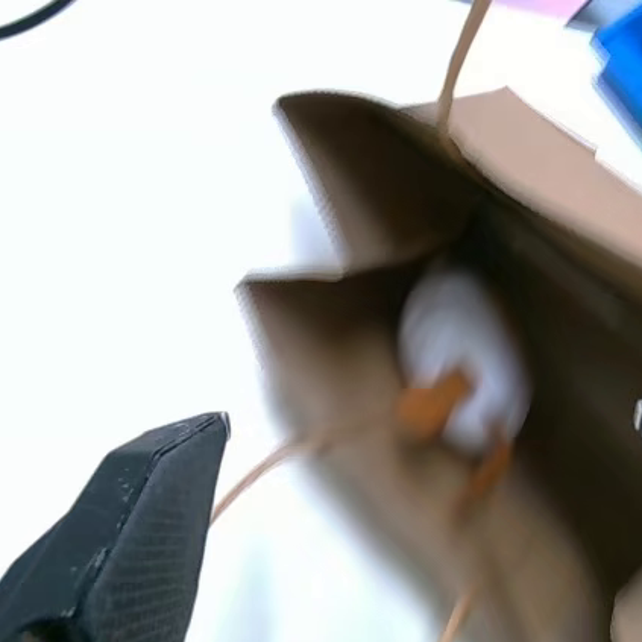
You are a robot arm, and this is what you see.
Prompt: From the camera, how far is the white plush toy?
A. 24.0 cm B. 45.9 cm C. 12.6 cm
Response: A. 24.0 cm

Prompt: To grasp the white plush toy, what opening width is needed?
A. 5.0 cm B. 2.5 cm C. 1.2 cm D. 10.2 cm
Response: A. 5.0 cm

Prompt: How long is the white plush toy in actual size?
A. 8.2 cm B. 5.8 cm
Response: A. 8.2 cm

